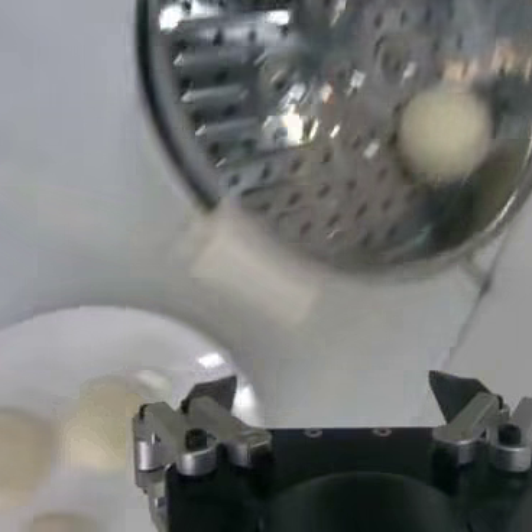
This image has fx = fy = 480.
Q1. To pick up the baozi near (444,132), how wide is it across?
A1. roughly 7.3 centimeters

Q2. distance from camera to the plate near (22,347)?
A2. 39.4 centimeters or so.

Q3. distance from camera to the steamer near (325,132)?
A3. I'd estimate 35.6 centimeters.

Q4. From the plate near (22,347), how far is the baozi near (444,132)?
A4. Close to 38.1 centimeters.

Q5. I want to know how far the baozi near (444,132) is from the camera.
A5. Maybe 35.3 centimeters.

